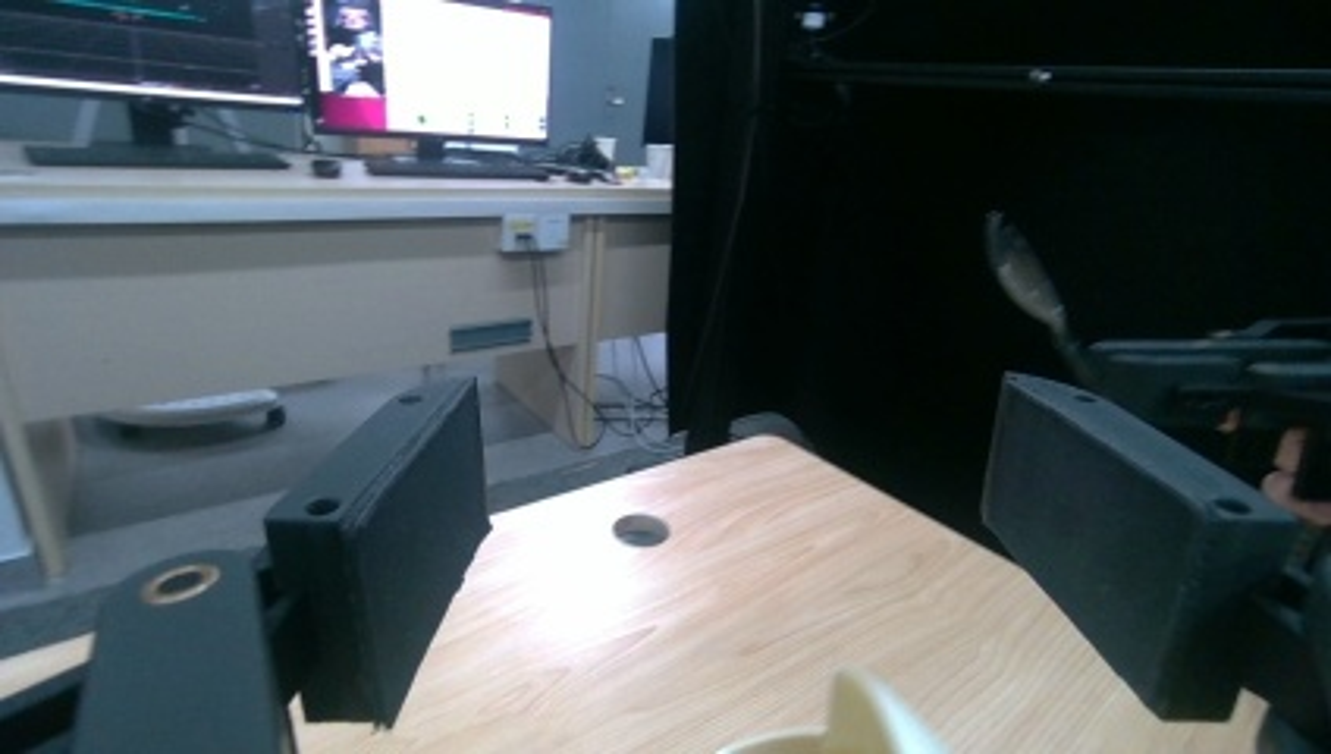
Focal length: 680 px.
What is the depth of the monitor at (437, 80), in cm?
167.8
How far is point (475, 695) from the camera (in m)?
0.416
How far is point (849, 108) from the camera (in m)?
1.483
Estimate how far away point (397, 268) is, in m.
1.461
